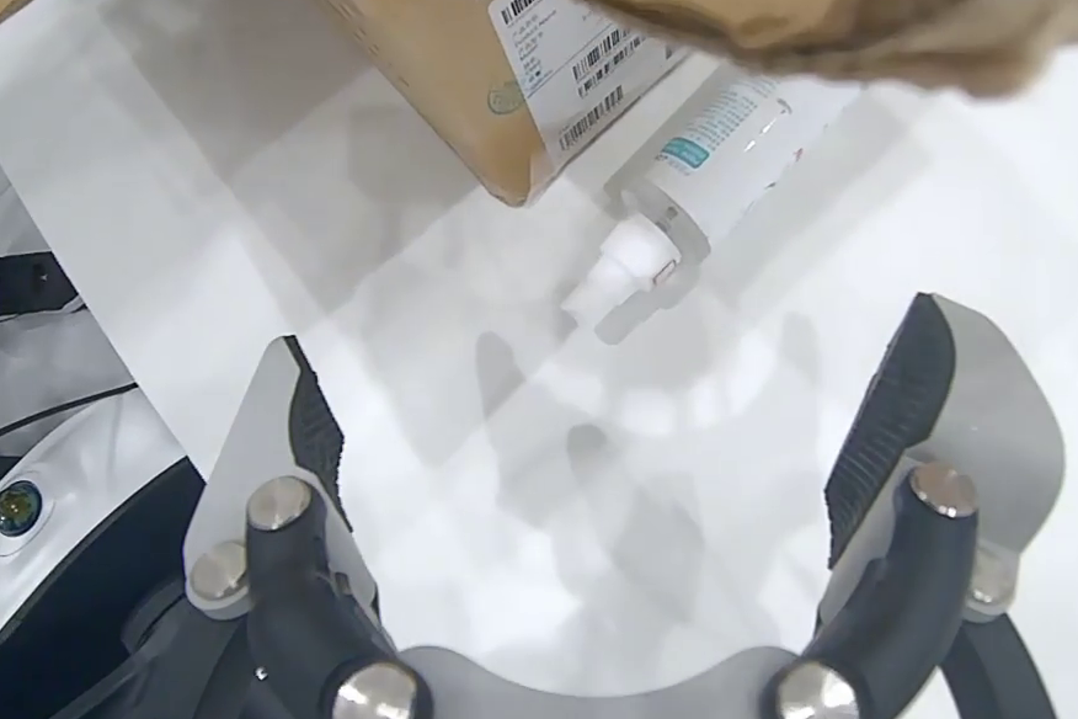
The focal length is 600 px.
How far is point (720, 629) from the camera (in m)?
0.208
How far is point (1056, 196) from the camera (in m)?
0.225
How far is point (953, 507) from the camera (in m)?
0.073
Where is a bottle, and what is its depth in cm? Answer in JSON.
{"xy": [743, 129], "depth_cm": 20.0}
